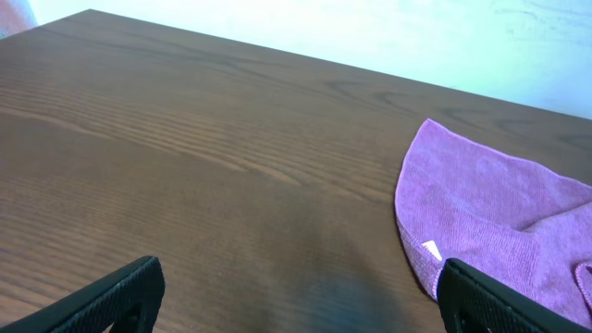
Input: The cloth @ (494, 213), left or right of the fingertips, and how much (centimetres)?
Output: 22.2 right
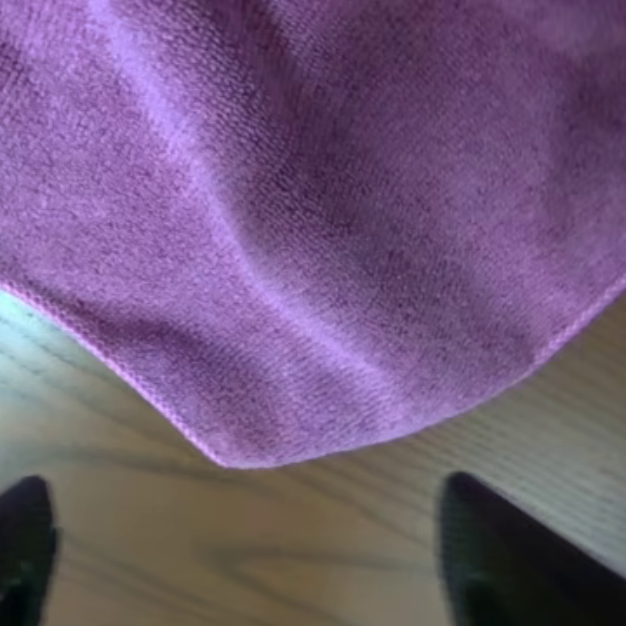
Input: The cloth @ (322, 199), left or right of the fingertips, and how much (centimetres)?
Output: 2.1 right
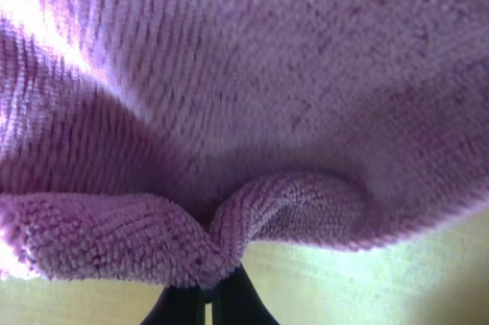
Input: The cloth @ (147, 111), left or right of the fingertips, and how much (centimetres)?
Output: 1.4 left
